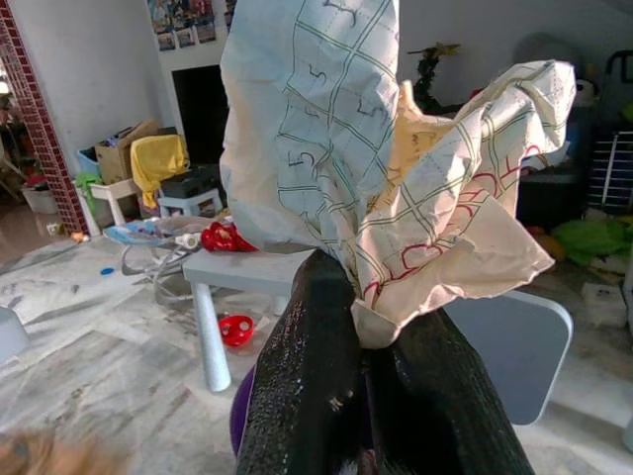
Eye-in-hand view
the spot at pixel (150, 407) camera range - 1.243 m
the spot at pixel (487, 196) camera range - 0.071 m
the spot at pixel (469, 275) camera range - 0.065 m
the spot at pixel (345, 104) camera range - 0.096 m
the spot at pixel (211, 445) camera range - 1.098 m
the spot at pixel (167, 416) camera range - 1.204 m
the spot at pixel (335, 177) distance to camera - 0.100 m
